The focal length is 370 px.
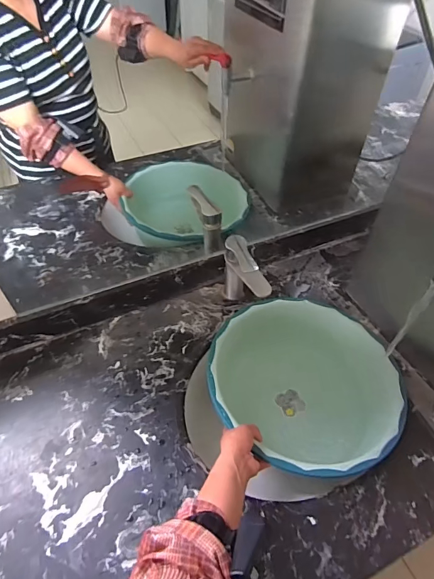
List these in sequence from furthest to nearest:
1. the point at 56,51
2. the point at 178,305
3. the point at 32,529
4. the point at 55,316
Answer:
the point at 56,51 > the point at 178,305 > the point at 55,316 > the point at 32,529

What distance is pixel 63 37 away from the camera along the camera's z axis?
1.002 metres

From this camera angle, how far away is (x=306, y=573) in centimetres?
54.1

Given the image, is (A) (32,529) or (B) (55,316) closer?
(A) (32,529)

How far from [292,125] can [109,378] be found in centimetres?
72.6

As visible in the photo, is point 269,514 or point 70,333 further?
point 70,333

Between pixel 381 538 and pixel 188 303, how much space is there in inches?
21.61

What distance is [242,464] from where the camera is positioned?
0.550 metres

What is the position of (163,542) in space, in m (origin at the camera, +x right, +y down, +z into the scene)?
(-0.056, 0.266, 0.399)

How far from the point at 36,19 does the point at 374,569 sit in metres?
1.368

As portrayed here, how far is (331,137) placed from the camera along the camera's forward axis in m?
1.028

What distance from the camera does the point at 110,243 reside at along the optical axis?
3.189ft

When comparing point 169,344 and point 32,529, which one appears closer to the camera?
point 32,529

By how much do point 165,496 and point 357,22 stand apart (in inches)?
42.31

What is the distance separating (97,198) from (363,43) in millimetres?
817

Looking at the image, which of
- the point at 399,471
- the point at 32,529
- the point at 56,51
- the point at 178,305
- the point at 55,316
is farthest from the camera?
the point at 56,51

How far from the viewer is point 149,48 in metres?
1.012

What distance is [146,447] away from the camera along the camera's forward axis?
649mm

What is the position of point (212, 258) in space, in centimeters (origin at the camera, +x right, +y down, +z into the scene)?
(-1.0, -7.2, 85.2)

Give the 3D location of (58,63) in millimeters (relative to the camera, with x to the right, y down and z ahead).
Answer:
(-438, -622, 1009)

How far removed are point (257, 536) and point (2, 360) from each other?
60.6 cm

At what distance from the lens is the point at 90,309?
78.2 cm

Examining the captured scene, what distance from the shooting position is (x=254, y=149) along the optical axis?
3.596ft
